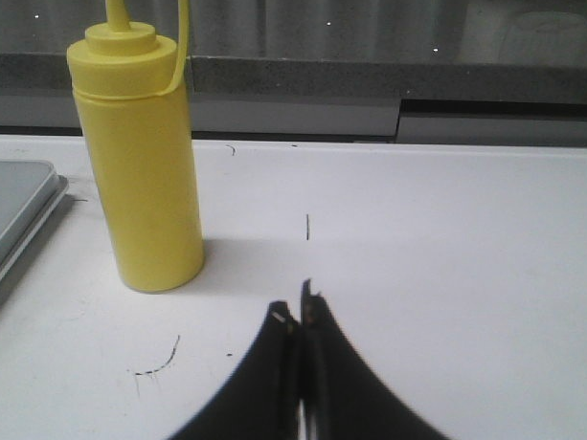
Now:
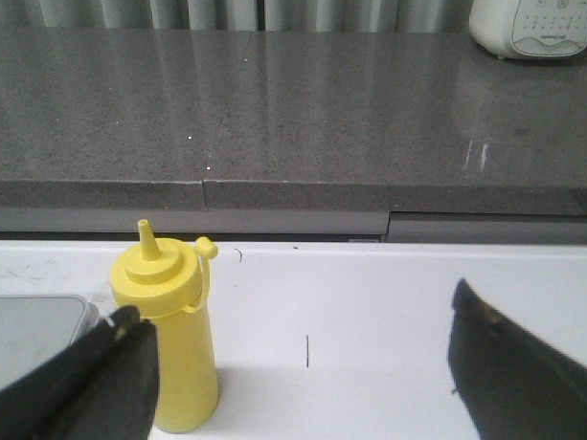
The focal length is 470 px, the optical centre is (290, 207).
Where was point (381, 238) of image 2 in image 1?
[389, 140]
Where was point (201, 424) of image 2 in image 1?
[181, 285]
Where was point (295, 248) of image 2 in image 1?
[294, 146]
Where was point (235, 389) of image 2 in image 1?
[222, 257]
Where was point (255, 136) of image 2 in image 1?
[251, 30]
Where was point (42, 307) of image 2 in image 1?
[2, 169]
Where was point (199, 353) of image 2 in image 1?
[178, 175]
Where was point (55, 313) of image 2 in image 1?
[15, 174]
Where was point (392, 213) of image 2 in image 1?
[402, 105]
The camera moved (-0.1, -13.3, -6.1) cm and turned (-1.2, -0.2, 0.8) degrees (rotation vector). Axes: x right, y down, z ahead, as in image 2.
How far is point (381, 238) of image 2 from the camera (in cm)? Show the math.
Match in image 1: (389, 140)
Lens distortion: small
Corrected for the turn = (389, 140) rotated by (1.2, 0.2, -0.8) degrees = (390, 128)
Disparity in y = 128 - 238 = -110 px
Pixels from centre = 128 - 207 = -79 px
Depth = (focal length * move down - pixels from centre * move ahead) / disparity = (470 * (-13.3) - (-79) * (-6.1)) / (-110) = (-6251 - 481.9) / (-110) = -6732.9 / (-110) = 61.2 cm
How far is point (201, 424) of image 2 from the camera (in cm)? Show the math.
Match in image 1: (181, 285)
Lens distortion: small
Corrected for the turn = (181, 285) rotated by (1.2, 0.2, -0.8) degrees = (184, 276)
Disparity in y = 276 - 424 = -148 px
Pixels from centre = 276 - 207 = 69 px
Depth = (focal length * move down - pixels from centre * move ahead) / disparity = (470 * (-13.3) - 69 * (-6.1)) / (-148) = (-6251 - (-420.9)) / (-148) = -5830.1 / (-148) = 39.4 cm
